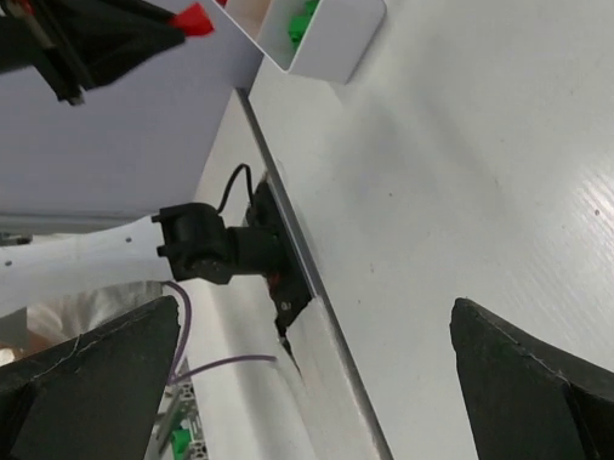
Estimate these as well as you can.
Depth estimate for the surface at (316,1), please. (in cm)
47.2
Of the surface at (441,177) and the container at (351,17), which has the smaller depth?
surface at (441,177)
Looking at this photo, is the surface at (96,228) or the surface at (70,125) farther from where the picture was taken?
surface at (96,228)
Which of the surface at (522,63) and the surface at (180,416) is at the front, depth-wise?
surface at (522,63)
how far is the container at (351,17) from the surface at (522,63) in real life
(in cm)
18.5
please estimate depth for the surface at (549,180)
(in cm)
30.5
